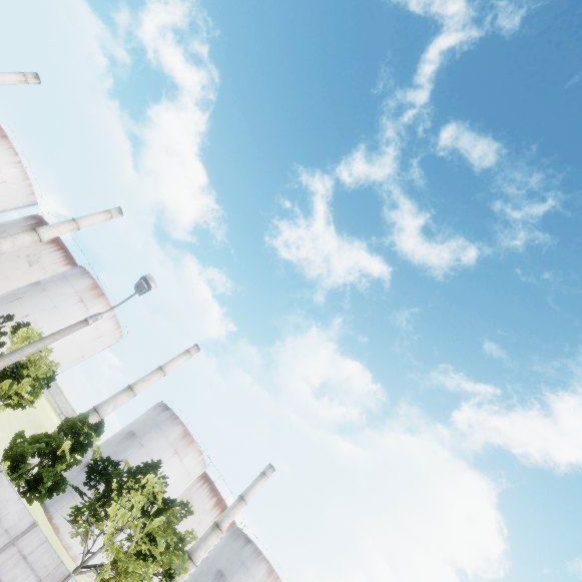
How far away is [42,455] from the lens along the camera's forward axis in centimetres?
1997

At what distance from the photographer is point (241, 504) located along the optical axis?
50926 millimetres

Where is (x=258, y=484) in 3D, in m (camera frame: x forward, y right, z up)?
(53.20, -5.31, -31.19)

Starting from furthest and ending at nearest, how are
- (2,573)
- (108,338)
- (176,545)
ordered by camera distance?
(108,338) → (176,545) → (2,573)

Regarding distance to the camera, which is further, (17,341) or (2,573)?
(17,341)

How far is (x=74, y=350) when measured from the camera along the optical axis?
44.7 meters

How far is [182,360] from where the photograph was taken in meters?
52.0

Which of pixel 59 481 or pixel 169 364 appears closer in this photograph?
pixel 59 481

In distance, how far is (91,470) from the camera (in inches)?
867

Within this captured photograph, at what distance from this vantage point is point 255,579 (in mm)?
49324

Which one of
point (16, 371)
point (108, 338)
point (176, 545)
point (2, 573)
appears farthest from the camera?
point (108, 338)

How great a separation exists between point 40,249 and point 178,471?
62.1 meters

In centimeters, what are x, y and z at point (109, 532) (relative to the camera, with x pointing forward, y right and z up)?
(1963, -1074, -1420)

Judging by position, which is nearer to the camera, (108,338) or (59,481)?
(59,481)

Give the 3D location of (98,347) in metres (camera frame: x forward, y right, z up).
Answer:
(47.79, -28.33, -8.13)

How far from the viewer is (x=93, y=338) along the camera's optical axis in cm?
4601

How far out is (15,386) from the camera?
734 inches

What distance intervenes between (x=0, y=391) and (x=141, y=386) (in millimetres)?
31013

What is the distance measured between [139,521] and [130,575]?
3.28m

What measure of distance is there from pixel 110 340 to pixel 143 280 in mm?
45866

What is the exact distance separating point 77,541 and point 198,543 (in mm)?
15618

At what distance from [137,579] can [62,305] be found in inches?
1370

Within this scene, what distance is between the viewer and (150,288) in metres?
9.64
